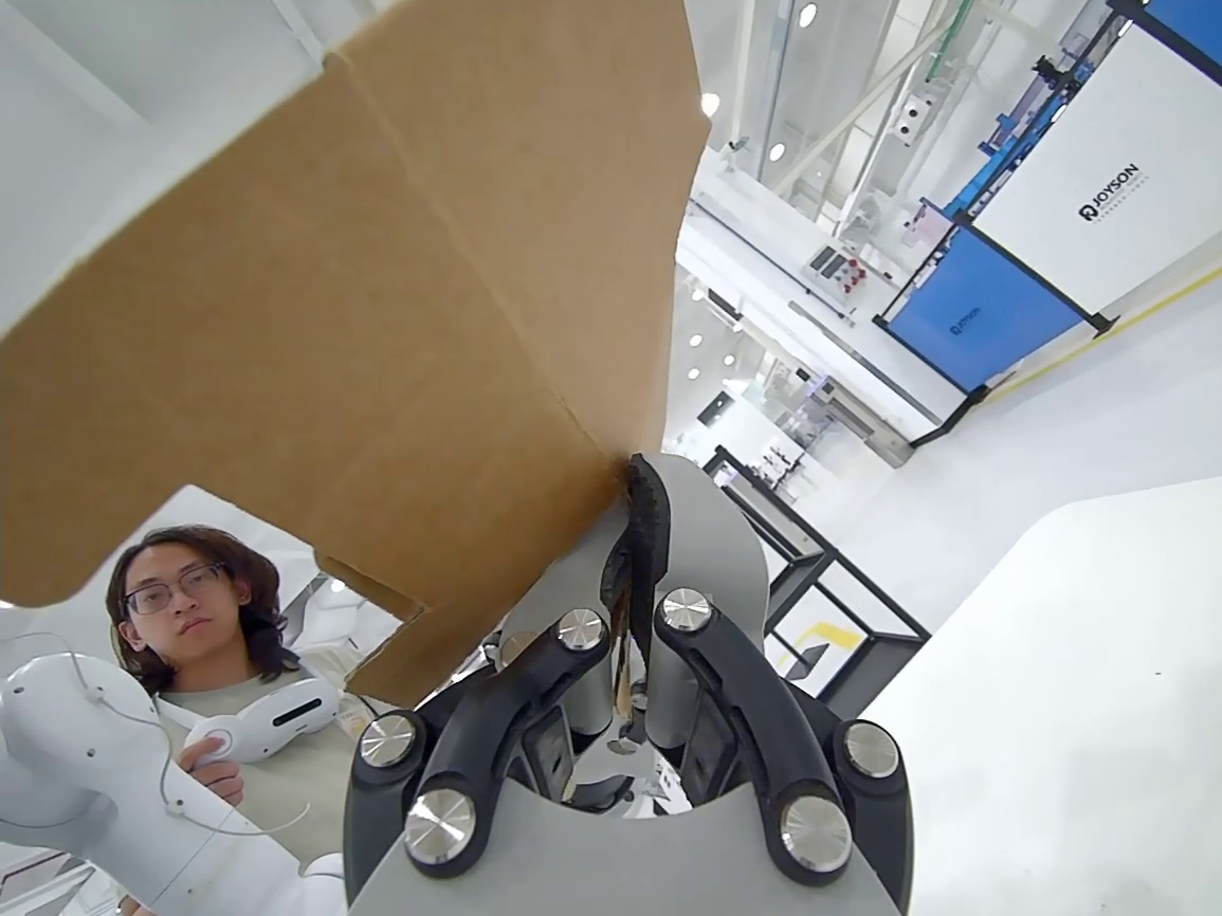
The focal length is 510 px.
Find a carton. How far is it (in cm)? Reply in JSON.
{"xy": [369, 256], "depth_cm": 6.1}
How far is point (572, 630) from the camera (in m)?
0.08
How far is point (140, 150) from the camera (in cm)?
233.5
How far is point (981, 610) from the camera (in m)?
0.52
